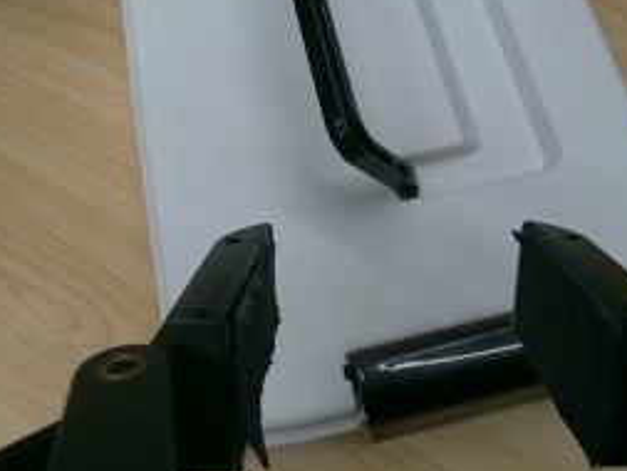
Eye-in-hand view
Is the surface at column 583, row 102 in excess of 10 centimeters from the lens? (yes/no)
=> yes
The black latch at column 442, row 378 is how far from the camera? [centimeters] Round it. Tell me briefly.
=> The range from the camera to the black latch at column 442, row 378 is 15 centimeters.
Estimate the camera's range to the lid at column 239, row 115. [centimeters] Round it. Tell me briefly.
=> The lid at column 239, row 115 has a depth from the camera of 19 centimeters.
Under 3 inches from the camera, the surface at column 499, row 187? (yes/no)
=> no
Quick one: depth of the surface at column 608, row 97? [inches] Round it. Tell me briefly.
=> The surface at column 608, row 97 lies at roughly 7 inches from the camera.
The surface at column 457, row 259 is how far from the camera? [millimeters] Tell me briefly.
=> The surface at column 457, row 259 sits 170 millimeters from the camera.
